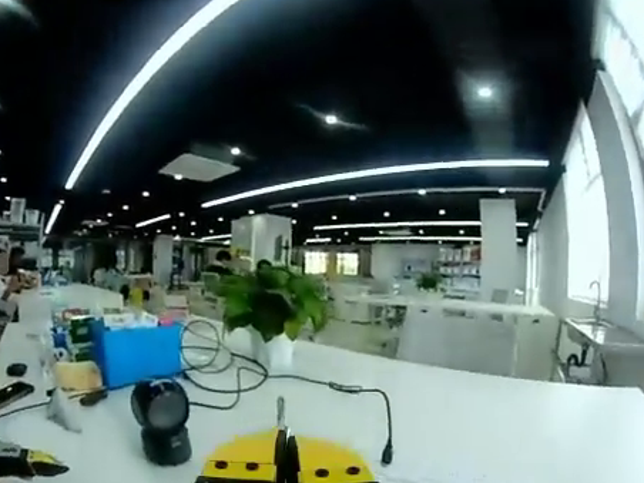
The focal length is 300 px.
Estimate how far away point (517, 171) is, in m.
3.364
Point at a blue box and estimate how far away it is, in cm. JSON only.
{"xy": [130, 355], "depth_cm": 64.3}
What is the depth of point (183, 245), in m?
5.156
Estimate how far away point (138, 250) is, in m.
5.186
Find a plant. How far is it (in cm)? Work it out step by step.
Location: (275, 299)
Edge pixels: (224, 308), (325, 297)
Span in pixels = sqrt((325 - 224)^2 + (308 - 297)^2) = 102 px
Real span ≈ 29.0 cm
Distance = focal length * real span / span in pixels = 300 * 29.0 / 102 = 85.3 cm
